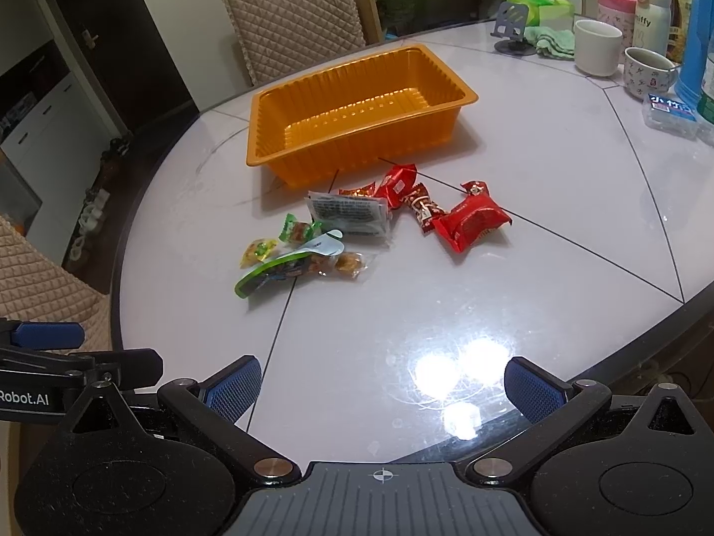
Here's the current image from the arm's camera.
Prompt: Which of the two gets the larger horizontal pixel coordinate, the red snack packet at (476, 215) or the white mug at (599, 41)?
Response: the white mug

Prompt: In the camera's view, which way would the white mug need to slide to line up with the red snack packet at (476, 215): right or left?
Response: left

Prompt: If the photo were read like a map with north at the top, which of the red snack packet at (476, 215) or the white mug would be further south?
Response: the red snack packet

